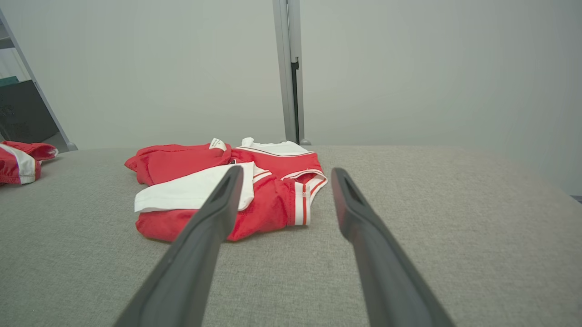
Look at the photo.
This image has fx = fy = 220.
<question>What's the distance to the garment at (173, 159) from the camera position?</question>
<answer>354 mm.</answer>
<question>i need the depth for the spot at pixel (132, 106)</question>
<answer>782 mm.</answer>
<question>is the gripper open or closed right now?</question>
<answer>it's open</answer>
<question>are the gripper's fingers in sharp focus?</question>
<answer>no, the fingers look blurry compared with the rest of the scene.</answer>
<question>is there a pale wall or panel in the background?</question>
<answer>yes, there's a pale panelled wall behind the surface.</answer>
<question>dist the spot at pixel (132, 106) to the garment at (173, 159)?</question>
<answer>598 mm.</answer>
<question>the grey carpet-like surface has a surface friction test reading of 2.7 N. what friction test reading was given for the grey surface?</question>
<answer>the reading given for the grey surface is 2.7 N.</answer>
